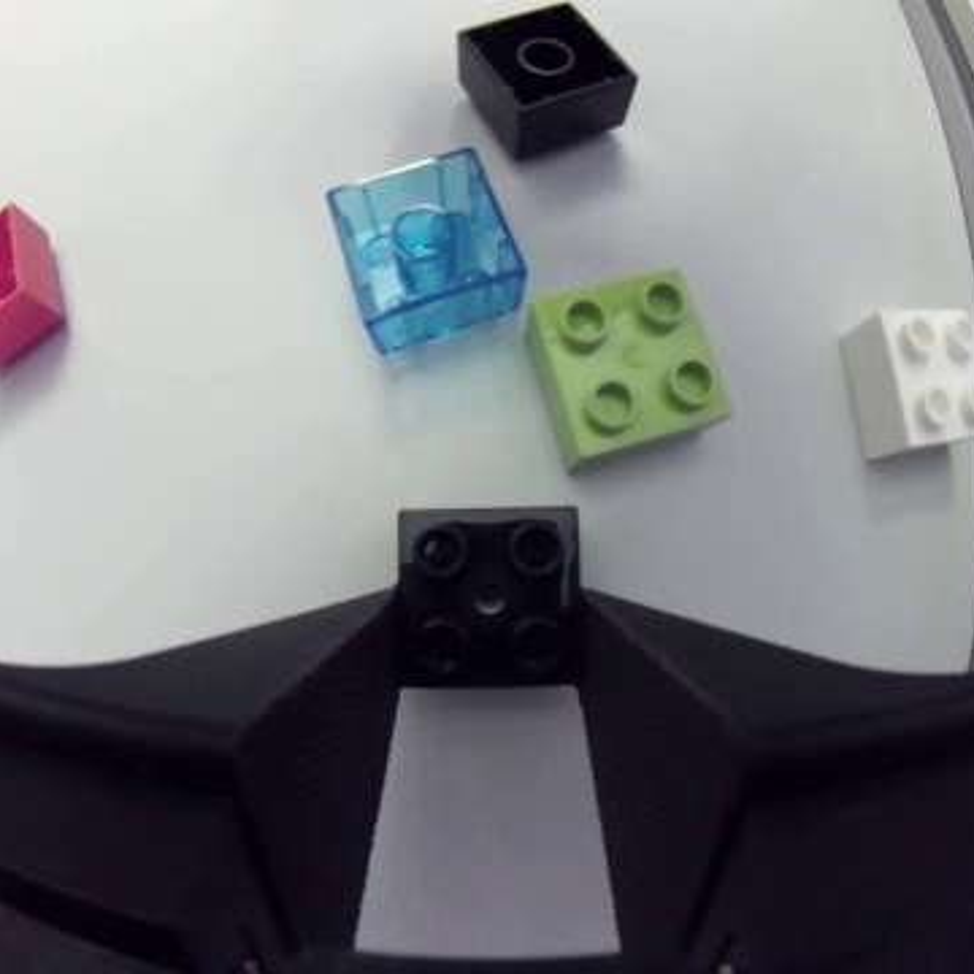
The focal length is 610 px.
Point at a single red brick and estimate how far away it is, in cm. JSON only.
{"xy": [4, 285], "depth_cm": 11.5}
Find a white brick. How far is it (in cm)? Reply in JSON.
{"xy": [921, 380], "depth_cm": 11.2}
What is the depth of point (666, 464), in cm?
12.7
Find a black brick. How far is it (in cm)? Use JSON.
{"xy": [491, 580], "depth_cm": 10.3}
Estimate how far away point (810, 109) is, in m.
0.147
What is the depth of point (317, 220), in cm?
13.6
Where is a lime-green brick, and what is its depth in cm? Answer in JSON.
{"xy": [629, 366], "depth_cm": 11.2}
